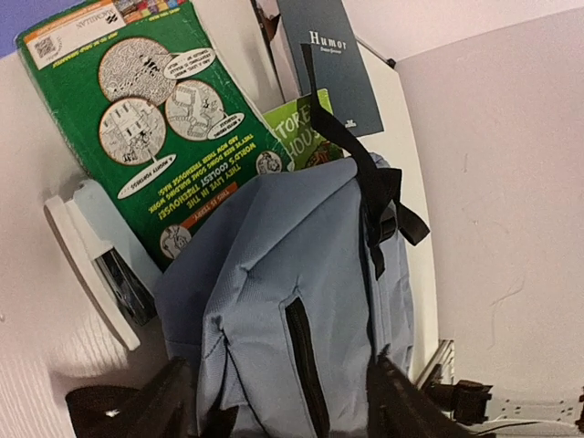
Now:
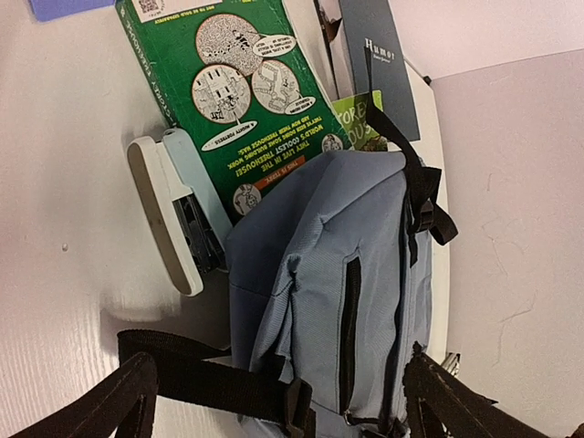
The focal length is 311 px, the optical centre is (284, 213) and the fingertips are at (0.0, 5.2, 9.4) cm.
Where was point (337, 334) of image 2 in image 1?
[294, 375]
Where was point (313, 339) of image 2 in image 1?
[266, 385]
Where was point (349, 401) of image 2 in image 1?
[328, 430]
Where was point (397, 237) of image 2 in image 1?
[357, 252]
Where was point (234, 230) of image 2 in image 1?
[160, 281]
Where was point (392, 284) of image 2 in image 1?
[357, 302]
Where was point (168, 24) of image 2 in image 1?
[67, 64]
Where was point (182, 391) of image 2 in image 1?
out of view
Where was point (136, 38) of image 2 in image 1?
[38, 87]
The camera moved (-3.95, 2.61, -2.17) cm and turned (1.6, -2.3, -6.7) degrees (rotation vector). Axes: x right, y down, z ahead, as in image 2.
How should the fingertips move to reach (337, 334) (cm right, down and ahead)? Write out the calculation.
Same point in image 1: (294, 375)
Lens distortion: too large to triangulate
Depth ≈ 20.0 cm
Right of the camera ≈ 3.6 cm
Down from the camera ≈ 8.3 cm
Offset = (right, down, depth) − fingertips = (3.6, 8.3, 20.0) − (0.0, 5.2, 9.4) = (3.6, 3.1, 10.6) cm
Is that point where the fingertips would close? no
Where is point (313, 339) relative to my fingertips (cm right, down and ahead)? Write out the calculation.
Same point in image 1: (266, 385)
Lens distortion: too large to triangulate
Depth ≈ 19.1 cm
Right of the camera ≈ 1.9 cm
Down from the camera ≈ 8.2 cm
Offset = (right, down, depth) − fingertips = (1.9, 8.2, 19.1) − (0.0, 5.2, 9.4) = (1.9, 3.0, 9.7) cm
Is that point where the fingertips would close? no
